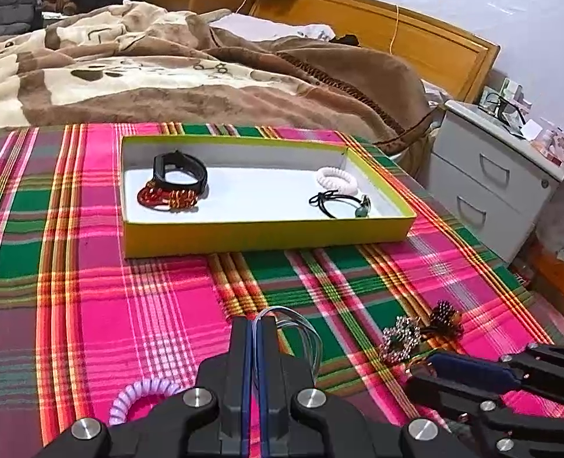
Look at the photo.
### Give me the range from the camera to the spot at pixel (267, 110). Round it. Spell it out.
Seventy-six centimetres.

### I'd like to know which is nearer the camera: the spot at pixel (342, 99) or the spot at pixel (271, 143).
The spot at pixel (271, 143).

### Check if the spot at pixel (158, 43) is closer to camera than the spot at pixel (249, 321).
No.

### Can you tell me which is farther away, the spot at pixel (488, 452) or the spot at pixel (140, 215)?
The spot at pixel (140, 215).

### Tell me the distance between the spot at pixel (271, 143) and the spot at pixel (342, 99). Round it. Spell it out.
Sixty-one centimetres.

